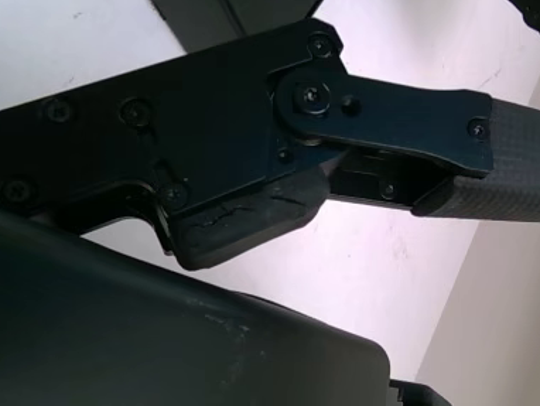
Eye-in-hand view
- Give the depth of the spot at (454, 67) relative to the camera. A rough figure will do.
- About 50 cm.
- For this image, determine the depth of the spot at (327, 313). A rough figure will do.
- About 43 cm.
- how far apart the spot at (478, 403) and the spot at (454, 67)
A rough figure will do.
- About 42 cm.
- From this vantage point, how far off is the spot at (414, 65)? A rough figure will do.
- About 43 cm.
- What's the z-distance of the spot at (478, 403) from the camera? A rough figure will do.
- About 66 cm.
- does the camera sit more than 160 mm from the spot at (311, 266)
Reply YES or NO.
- YES.
